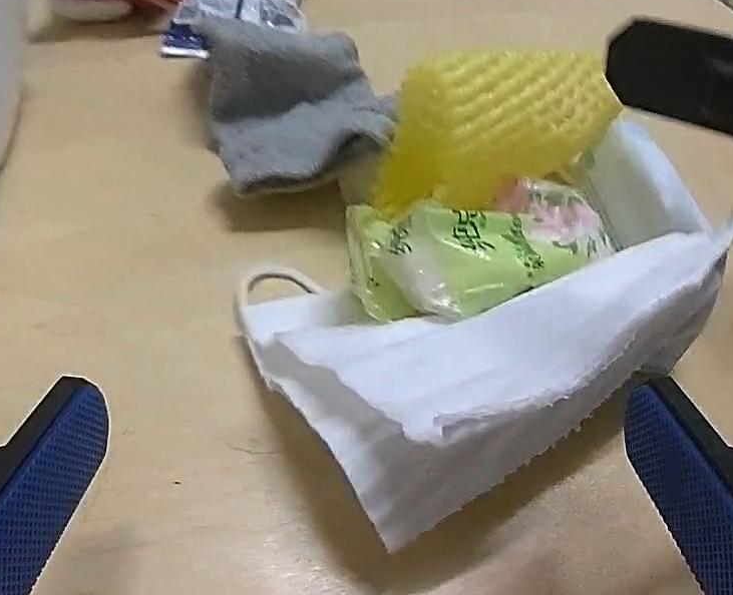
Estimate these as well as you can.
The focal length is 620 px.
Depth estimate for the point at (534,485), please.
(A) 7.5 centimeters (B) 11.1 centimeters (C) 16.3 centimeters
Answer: (C)
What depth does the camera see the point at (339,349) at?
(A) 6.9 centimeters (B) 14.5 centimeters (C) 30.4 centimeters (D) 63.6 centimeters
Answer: (B)
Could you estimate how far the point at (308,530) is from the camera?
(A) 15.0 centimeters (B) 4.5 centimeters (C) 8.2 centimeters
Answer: (A)
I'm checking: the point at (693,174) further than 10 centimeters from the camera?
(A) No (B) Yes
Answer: (B)
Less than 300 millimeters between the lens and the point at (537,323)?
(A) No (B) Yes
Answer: (B)
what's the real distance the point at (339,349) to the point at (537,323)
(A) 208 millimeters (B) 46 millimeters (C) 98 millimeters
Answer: (B)
